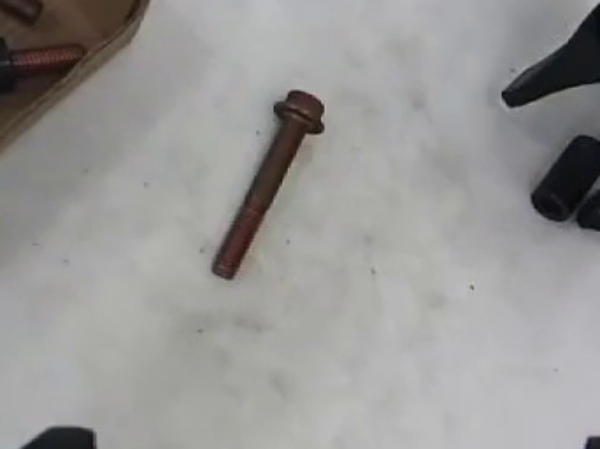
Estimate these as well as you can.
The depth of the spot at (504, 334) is 343 millimeters.
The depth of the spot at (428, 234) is 340 millimeters.
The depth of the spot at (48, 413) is 285 millimeters.
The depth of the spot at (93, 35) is 309 millimeters.
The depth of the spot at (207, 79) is 323 millimeters.
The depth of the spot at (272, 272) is 318 millimeters.
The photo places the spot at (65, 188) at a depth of 299 millimeters.
